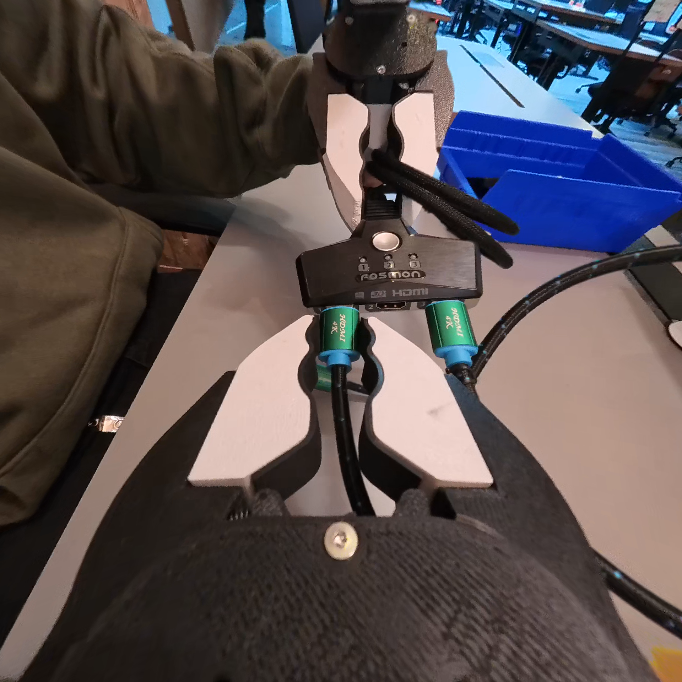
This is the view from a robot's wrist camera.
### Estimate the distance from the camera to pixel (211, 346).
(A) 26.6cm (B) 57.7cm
(A) 26.6cm

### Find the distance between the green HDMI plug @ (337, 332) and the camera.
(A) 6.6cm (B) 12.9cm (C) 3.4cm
(B) 12.9cm

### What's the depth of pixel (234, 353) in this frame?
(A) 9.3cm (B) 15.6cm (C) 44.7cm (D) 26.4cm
(D) 26.4cm

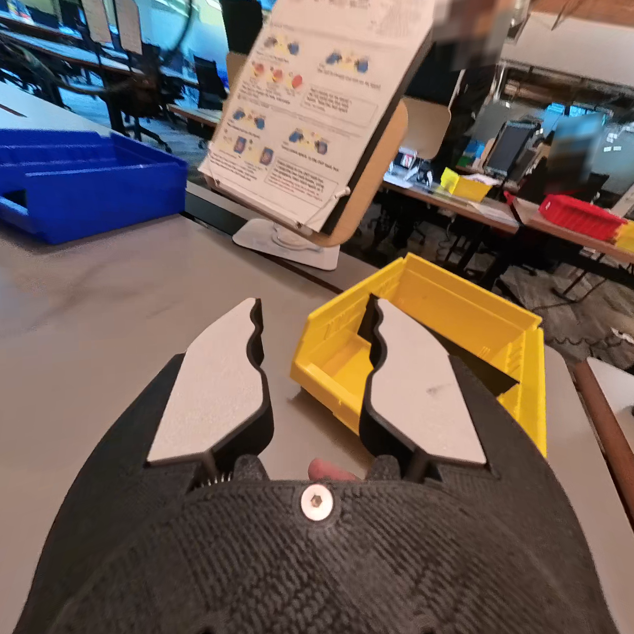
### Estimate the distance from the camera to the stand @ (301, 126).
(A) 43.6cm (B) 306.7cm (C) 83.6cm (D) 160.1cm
(A) 43.6cm

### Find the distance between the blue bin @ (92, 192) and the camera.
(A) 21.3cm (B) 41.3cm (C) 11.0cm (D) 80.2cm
(B) 41.3cm

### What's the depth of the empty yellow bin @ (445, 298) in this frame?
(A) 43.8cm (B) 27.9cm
(A) 43.8cm

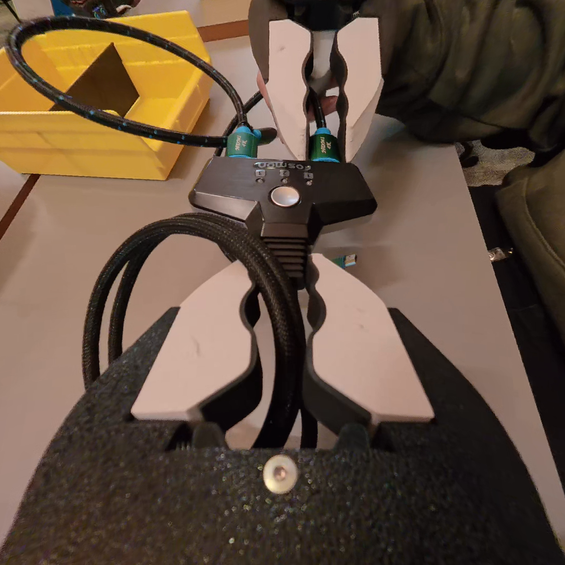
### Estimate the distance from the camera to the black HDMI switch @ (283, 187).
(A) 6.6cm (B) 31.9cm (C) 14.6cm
(C) 14.6cm

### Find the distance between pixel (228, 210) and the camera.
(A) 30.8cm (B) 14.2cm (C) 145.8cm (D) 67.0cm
(B) 14.2cm

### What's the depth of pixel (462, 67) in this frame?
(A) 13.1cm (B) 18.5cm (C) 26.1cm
(C) 26.1cm

